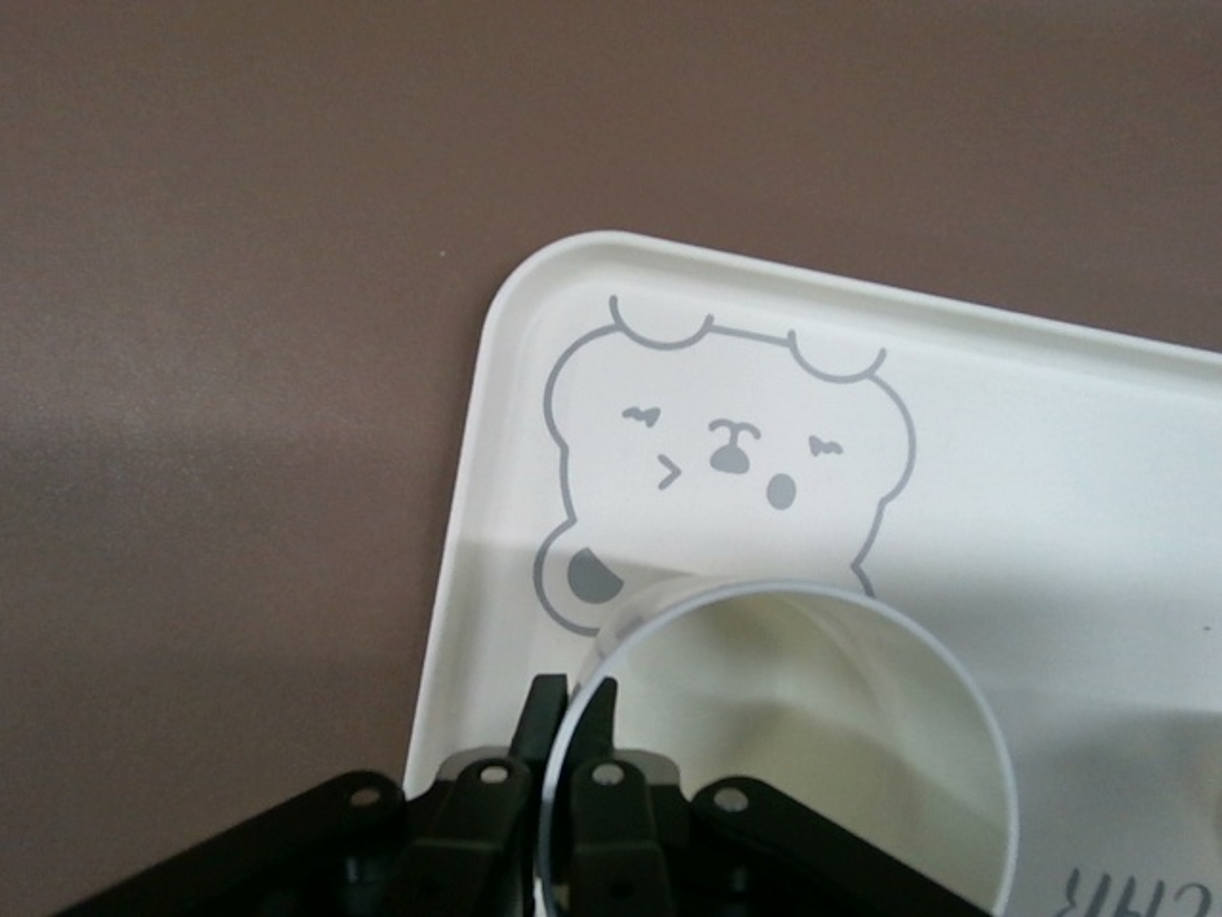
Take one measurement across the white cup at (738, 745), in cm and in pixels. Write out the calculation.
True span ≈ 8.6 cm
Endpoints: (554, 745), (1003, 745)
Span in pixels = 1003 - 554 = 449 px
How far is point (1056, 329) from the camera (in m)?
0.20
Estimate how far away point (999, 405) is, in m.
0.21
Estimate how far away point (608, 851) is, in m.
0.09
